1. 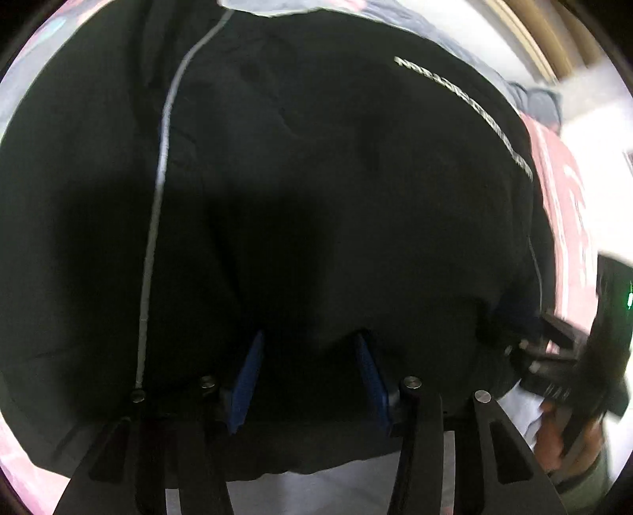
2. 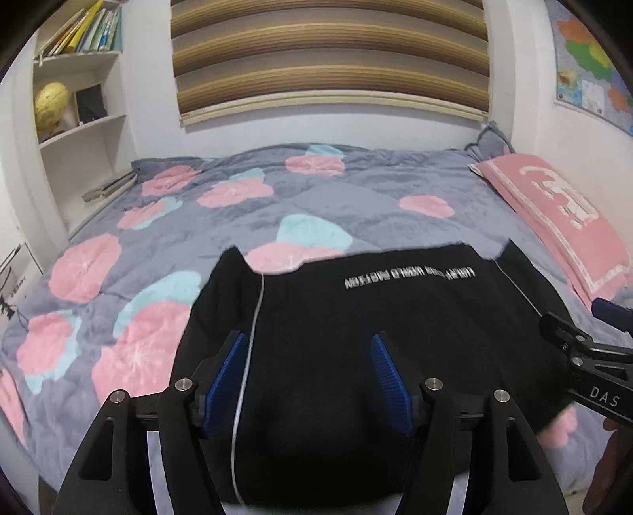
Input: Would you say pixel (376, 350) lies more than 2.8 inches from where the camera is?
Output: yes
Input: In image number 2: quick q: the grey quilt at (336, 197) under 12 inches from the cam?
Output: no
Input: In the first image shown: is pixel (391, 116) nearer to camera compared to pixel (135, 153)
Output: no
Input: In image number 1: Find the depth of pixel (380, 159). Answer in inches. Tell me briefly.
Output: It's roughly 4.6 inches from the lens.
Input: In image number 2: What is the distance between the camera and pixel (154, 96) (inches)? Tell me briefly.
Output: Its depth is about 28.4 inches.
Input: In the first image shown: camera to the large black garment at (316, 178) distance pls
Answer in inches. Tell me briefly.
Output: Roughly 4.3 inches from the viewpoint.
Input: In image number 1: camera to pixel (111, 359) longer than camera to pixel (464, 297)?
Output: no
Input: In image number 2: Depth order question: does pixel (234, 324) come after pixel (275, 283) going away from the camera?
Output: no
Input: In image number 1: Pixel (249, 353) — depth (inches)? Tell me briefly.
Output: I'd say 3.7 inches.
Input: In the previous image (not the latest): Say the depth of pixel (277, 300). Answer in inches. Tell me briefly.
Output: That's 4.3 inches.
